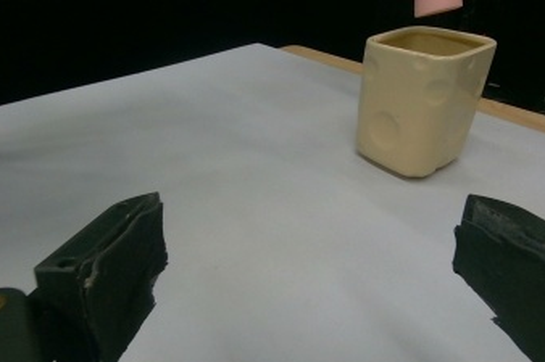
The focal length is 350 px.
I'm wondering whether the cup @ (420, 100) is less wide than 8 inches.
Yes.
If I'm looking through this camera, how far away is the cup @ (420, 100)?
10.5 inches.
